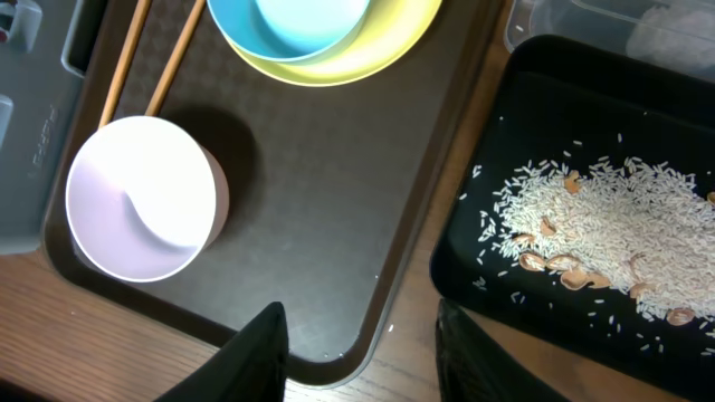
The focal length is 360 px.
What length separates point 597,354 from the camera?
0.256 metres

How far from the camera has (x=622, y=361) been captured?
259 mm

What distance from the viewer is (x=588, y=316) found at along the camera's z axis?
0.875 ft

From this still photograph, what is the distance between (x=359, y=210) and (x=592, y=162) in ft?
0.580

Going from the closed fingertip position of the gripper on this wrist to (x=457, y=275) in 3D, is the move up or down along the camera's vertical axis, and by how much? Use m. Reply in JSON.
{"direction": "down", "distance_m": 0.023}

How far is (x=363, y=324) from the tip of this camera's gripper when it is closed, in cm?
20.3

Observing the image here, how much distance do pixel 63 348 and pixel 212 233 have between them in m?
0.202

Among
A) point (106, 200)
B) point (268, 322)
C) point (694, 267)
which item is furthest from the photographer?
point (106, 200)

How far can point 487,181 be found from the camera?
275 millimetres

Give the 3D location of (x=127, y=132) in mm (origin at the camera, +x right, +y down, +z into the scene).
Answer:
(-170, -50, 271)

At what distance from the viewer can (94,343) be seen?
1.056 feet

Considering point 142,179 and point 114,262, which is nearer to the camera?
point 114,262

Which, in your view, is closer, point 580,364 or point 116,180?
point 580,364

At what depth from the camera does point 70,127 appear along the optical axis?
1.004ft

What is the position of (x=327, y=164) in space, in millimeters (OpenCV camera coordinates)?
(-21, -28, 291)

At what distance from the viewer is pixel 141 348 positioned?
31.6 centimetres

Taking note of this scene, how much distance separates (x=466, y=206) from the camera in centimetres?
27.7

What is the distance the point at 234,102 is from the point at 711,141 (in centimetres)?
35.7

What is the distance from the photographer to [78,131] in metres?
0.308

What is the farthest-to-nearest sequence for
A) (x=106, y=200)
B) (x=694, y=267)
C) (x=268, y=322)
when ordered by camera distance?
(x=106, y=200), (x=694, y=267), (x=268, y=322)

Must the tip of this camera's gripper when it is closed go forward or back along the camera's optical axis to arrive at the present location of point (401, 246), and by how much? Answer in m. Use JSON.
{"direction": "forward", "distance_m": 0.186}

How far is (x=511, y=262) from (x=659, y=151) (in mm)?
132

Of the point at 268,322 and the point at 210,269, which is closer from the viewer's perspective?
the point at 268,322

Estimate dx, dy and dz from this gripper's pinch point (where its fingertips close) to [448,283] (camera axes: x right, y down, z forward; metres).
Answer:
(0.072, 0.029, 0.179)

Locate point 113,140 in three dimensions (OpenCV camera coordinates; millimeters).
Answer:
(-182, -45, 272)

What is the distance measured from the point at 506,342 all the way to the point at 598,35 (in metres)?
0.230

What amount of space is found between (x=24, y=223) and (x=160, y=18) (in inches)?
8.23
